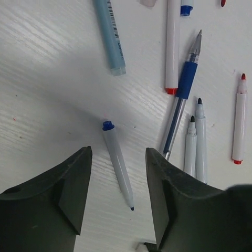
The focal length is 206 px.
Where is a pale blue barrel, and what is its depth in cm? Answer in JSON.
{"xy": [111, 37], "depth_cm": 13.8}
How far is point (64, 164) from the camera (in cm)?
10.7
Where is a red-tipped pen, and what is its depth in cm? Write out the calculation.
Pixel: (239, 123)
Opposite edges: (237, 164), (244, 73)
Size in pixels = sqrt((244 - 237)^2 + (164 - 73)^2) = 91 px
Physical size ≈ 8.7 cm
Distance = focal length * physical size / size in pixels = 206 * 8.7 / 91 = 19.7 cm
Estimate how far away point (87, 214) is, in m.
0.182
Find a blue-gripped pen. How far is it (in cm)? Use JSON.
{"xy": [183, 89], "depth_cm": 16.5}
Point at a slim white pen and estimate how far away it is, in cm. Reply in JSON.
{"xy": [117, 162], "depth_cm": 17.5}
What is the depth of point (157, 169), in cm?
10.0
